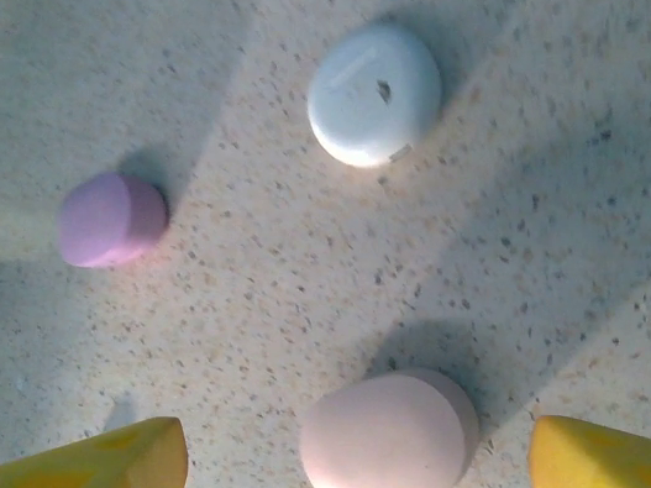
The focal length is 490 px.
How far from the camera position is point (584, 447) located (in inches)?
2.81

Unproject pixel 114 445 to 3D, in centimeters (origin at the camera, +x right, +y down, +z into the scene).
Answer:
(-3.4, 3.3, 7.9)

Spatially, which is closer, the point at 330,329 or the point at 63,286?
the point at 330,329

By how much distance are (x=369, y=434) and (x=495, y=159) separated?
0.323 feet

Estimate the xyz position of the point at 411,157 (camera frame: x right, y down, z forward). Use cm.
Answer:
(3.2, -3.1, 17.6)

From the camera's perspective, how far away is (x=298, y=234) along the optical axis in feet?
0.657

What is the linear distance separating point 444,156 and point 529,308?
60 millimetres

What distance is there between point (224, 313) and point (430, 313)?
9.7 cm

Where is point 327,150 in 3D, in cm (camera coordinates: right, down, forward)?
(0.1, -3.4, 17.8)

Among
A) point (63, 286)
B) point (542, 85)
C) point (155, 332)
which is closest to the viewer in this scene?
point (542, 85)

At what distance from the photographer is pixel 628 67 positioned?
14.1 centimetres

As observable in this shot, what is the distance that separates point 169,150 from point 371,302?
0.438 ft

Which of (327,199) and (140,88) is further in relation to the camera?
(140,88)

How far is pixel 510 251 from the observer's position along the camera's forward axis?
6.10 inches

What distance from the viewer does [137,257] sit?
252 mm

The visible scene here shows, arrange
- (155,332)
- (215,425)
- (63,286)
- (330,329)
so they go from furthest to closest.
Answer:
(63,286) → (155,332) → (215,425) → (330,329)

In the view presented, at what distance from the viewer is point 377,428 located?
14.7cm

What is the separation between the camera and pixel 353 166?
0.189 metres

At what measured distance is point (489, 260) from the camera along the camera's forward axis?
0.519 ft

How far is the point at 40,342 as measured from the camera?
29.5 centimetres

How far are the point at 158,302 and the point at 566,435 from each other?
20.5 cm

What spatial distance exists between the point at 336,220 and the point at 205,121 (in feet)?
0.292

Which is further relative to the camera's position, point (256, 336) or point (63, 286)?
point (63, 286)
